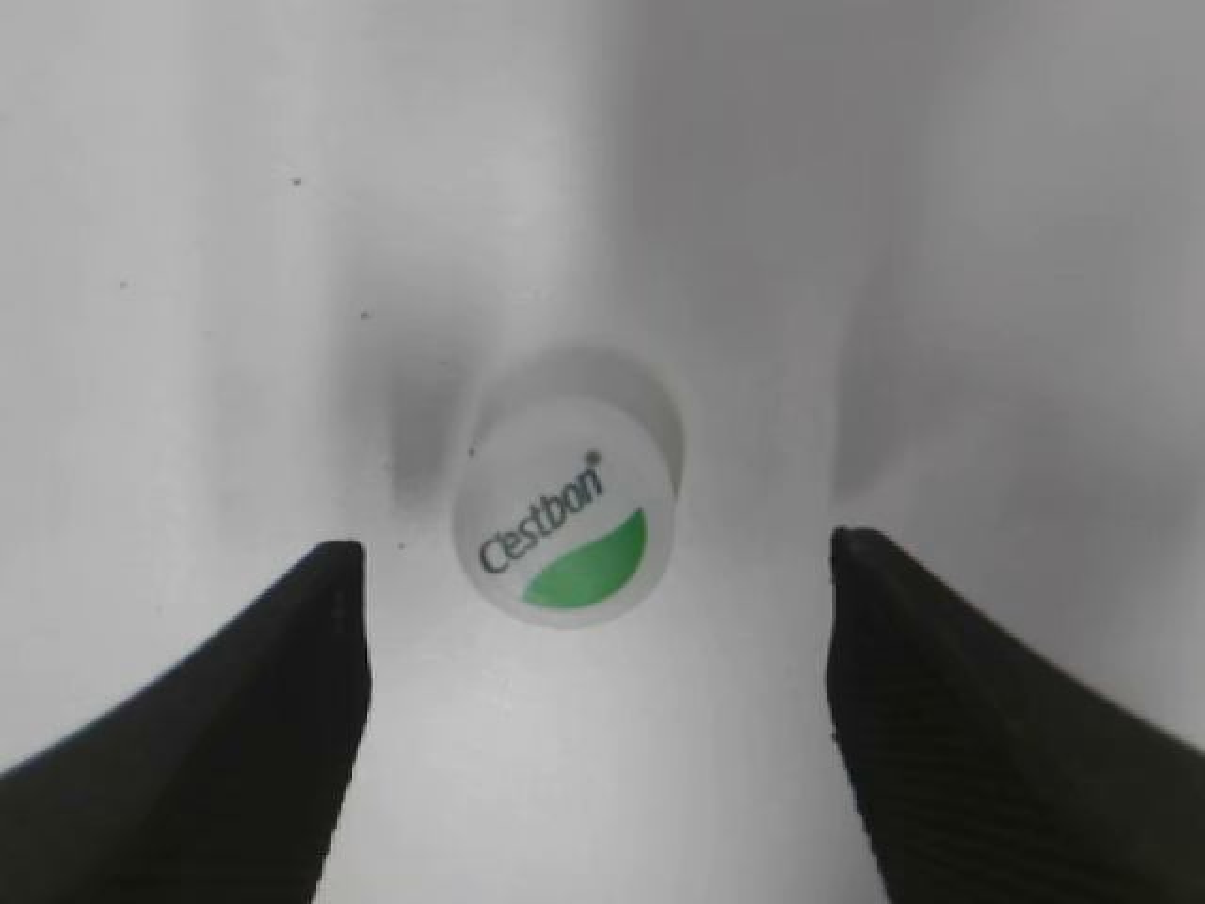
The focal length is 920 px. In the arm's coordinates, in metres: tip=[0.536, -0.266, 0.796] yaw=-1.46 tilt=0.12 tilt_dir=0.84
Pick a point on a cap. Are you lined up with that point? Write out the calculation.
Cap: pixel (567, 511)
Going straight down, the gripper lands at: (597, 609)
Error right in the picture ≈ -0.004 m
Error up in the picture ≈ 0.013 m
Picture right, in the arm's axes = (cos(yaw), sin(yaw)) = (cos(-1.46), sin(-1.46)) = (0.111, -0.994)
Picture up, in the arm's axes = (-sin(yaw), cos(yaw)) = (0.994, 0.111)
Move = error right × picture right + error up × picture up = -0.004 × (0.111, -0.994) + 0.013 × (0.994, 0.111) = (0.012, 0.005) m
New position = tip + move = (0.536, -0.266) + (0.012, 0.005) = (0.548, -0.261) m
Length of the move = √(0.012² + 0.005²) = 0.013 m
Lined up (within 0.02 m)? 0.013 < 0.02, so yes
